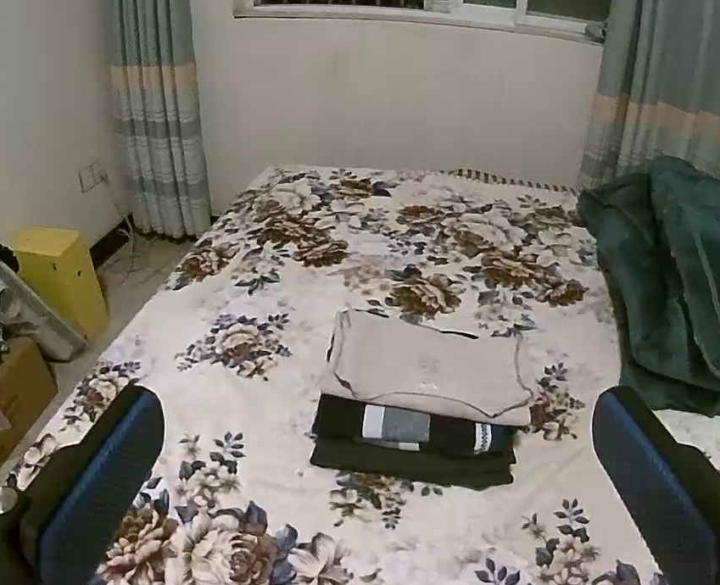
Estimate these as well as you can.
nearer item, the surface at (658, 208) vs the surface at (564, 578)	The surface at (564, 578).
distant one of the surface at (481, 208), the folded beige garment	The surface at (481, 208).
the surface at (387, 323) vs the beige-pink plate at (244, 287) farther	Beige-pink plate not found.
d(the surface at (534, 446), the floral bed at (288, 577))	0.456m.
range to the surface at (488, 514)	0.729m.
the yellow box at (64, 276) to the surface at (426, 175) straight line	1.259m.
